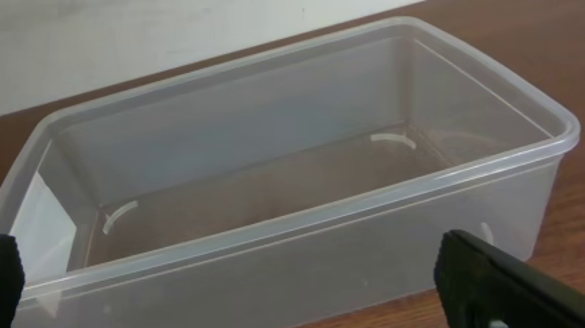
The straight-line distance between the gripper tips and the container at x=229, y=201 is 27.6 centimeters.
